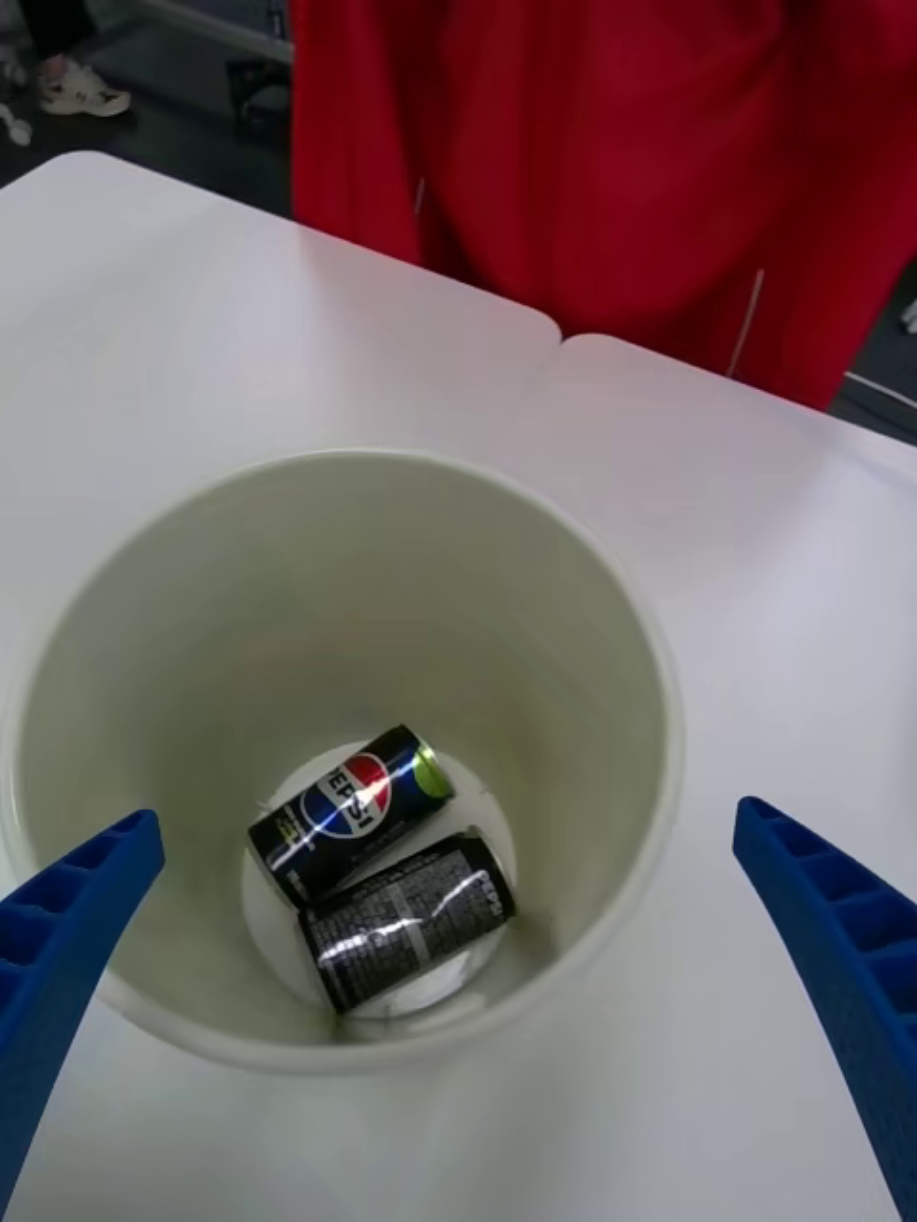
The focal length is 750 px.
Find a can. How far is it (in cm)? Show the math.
Pixel: (325, 833)
Opposite edges: (269, 874), (434, 756)
Size in the image = √((434 − 269)² + (874 − 756)²) = 203 px
True size ≈ 10.2 cm
Depth = focal length × true size / size in the image = 750 × 10.2 / 203 = 37.7 cm
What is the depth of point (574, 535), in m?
0.268
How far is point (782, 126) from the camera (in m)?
0.554
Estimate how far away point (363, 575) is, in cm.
33.1
